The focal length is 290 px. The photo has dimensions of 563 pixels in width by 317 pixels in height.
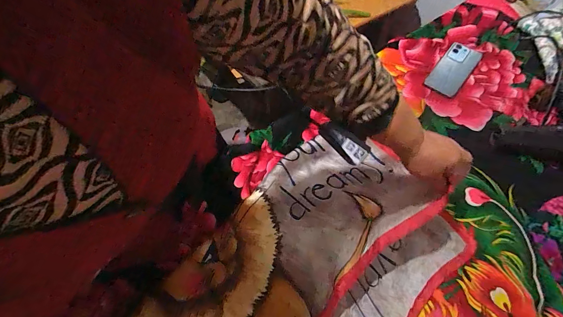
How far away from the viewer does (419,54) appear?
75.2 centimetres

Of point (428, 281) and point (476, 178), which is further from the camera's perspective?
point (476, 178)

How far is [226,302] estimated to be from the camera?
20.25 inches

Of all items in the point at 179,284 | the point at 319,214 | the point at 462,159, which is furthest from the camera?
the point at 319,214

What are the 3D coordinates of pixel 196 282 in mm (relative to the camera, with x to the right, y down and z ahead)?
(-154, 223, 528)

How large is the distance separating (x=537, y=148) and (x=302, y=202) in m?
0.498

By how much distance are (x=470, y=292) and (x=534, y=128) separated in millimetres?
367

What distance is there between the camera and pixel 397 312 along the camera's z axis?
523 millimetres

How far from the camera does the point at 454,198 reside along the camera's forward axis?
1.926 feet

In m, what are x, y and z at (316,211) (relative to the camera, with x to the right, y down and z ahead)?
(0.071, 0.107, 0.591)

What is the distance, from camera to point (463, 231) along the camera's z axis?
56.2 cm

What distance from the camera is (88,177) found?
0.202 metres

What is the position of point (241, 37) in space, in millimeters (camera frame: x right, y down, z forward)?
(-33, -99, 240)

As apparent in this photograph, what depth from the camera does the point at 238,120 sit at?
143.1 cm

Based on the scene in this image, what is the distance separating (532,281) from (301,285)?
0.435 m

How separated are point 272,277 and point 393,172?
30.8cm

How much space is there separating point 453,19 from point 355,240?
685mm

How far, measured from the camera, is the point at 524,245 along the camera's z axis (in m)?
0.568

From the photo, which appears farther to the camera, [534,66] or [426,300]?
[534,66]

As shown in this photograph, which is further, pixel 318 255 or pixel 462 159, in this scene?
pixel 318 255

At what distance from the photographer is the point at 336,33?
30.5 centimetres

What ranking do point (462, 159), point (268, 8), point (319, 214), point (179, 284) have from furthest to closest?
point (319, 214), point (179, 284), point (462, 159), point (268, 8)

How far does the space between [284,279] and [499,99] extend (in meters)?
0.638
